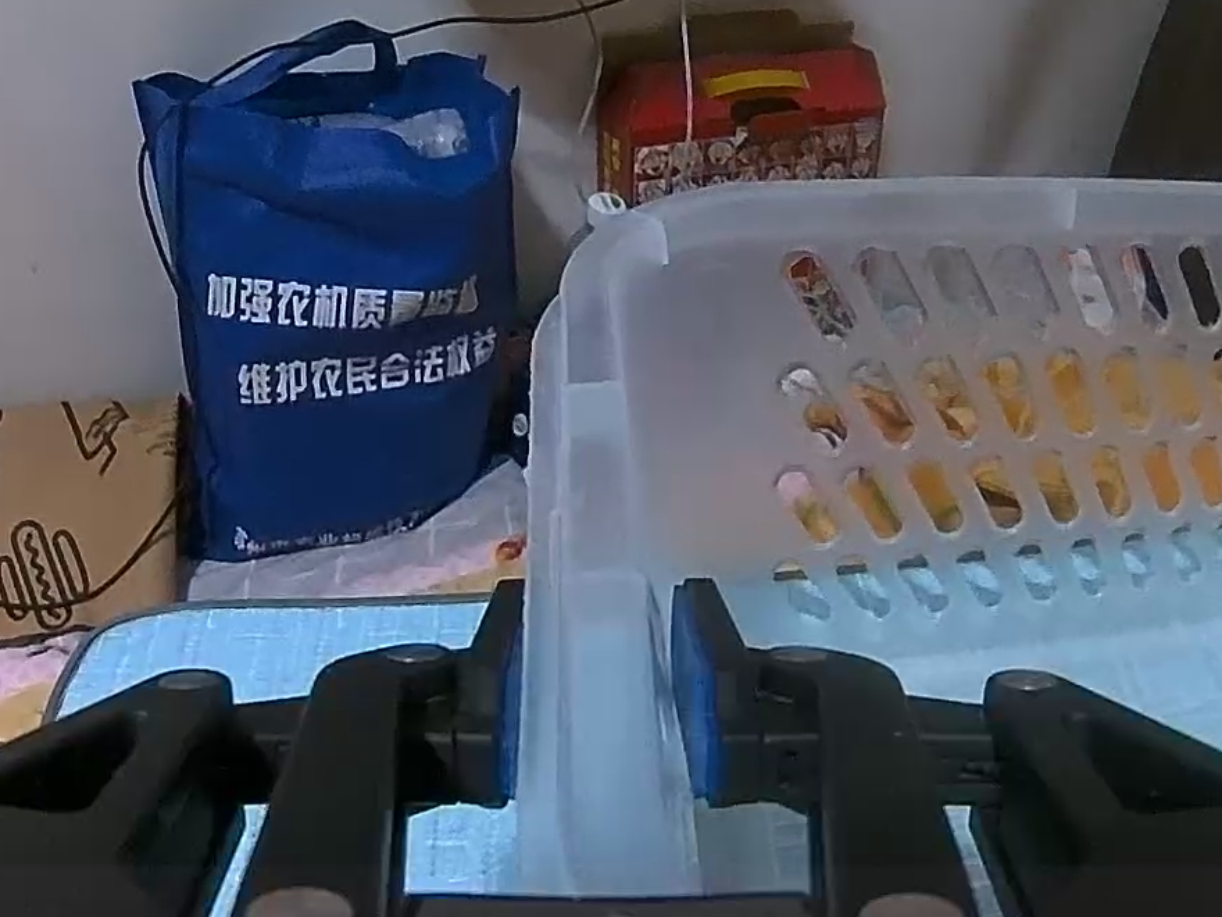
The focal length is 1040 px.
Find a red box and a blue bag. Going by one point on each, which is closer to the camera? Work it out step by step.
Red box: at (768, 111), depth ≈ 85.8 cm
Blue bag: at (343, 274), depth ≈ 65.7 cm
Comparison: 65.7 < 85.8
Closer to the camera: blue bag
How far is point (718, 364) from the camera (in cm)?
21.9
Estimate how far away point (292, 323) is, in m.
0.66
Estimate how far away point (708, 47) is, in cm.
85.7
